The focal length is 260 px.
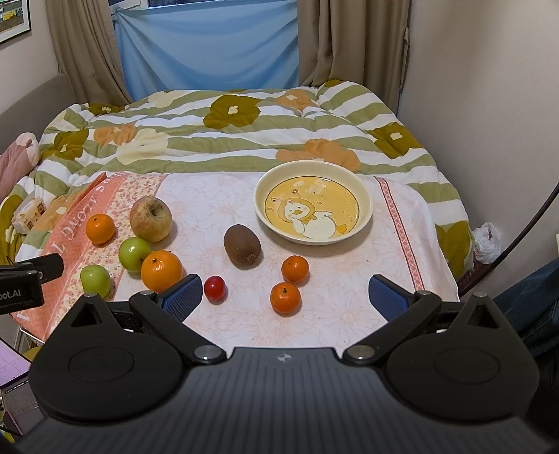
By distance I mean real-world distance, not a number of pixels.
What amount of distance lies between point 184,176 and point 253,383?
1.741ft

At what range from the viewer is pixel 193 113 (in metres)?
1.085

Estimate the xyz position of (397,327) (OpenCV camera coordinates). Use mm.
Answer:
(33, 33, 66)

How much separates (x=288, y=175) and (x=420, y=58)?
118.7 centimetres

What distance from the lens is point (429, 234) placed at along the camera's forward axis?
0.373 m

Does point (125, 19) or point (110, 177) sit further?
point (125, 19)

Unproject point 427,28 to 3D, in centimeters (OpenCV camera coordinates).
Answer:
(72.8, -94.7, 90.1)

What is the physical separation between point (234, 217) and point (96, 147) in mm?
952

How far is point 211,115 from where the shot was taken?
1.061m

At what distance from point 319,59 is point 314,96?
21.1cm

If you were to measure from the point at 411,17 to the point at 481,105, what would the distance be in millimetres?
735

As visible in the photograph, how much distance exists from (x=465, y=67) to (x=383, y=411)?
1212mm

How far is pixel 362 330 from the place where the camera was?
30.2cm

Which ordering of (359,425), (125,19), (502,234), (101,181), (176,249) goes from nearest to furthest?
(359,425) < (176,249) < (101,181) < (502,234) < (125,19)

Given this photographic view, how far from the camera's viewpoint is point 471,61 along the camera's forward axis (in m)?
0.697

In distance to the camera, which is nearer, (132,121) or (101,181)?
(101,181)

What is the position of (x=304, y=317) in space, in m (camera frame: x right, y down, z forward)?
(0.027, 0.129, 0.317)

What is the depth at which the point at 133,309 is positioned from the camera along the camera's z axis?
0.250 ft

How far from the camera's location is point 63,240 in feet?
1.141

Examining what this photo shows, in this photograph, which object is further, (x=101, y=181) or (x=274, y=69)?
(x=274, y=69)

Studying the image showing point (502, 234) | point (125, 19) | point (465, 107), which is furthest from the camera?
point (125, 19)

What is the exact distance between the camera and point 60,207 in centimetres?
70.1

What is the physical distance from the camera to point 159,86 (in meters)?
1.419
